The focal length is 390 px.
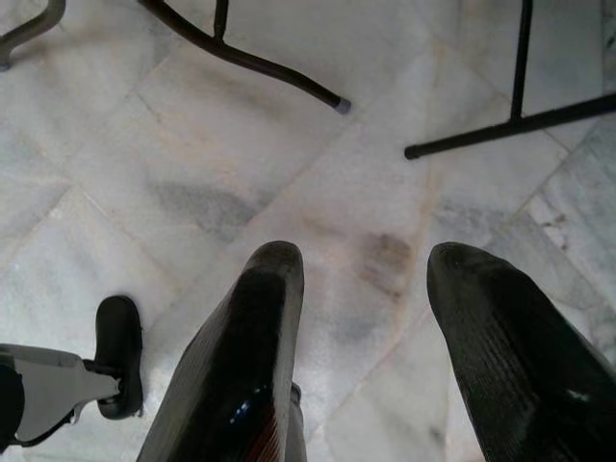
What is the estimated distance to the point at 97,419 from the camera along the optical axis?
63.8 cm

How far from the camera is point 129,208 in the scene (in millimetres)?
674

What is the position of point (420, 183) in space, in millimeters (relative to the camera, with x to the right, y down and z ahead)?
(196, -73, 673)

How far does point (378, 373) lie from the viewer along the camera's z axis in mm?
648

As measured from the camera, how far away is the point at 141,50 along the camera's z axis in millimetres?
690

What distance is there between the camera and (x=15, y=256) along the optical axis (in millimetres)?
670

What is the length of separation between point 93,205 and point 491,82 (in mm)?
737

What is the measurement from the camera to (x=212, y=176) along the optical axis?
2.218ft

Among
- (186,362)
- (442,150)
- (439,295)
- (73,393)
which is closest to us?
(186,362)

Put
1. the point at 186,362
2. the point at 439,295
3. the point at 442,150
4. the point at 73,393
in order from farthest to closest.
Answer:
1. the point at 442,150
2. the point at 73,393
3. the point at 439,295
4. the point at 186,362

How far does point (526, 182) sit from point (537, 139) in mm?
81

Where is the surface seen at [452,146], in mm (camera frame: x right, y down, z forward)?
(225, -122, 598)

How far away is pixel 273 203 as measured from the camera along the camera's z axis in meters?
0.673

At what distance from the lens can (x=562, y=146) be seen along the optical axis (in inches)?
26.74

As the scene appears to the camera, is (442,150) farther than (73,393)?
Yes

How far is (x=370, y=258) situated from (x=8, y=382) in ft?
1.643

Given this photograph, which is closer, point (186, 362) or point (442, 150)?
point (186, 362)

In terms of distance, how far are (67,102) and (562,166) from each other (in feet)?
2.911

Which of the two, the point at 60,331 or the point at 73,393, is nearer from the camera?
the point at 73,393

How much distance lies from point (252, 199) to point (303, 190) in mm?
90

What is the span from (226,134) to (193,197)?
12.6cm

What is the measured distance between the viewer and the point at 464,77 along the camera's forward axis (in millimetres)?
684

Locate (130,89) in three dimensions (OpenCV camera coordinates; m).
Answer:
(-0.317, -0.244, 0.688)
